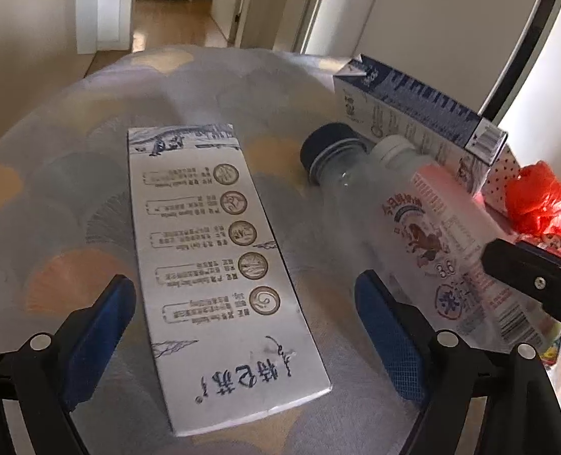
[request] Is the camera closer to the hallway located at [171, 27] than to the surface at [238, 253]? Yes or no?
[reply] no
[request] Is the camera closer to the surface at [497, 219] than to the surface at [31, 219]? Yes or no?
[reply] no
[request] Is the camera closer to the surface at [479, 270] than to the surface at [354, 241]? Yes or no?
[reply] yes
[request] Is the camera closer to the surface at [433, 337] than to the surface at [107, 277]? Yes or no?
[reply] yes
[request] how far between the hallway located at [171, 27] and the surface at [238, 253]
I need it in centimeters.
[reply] ~281.1 centimetres
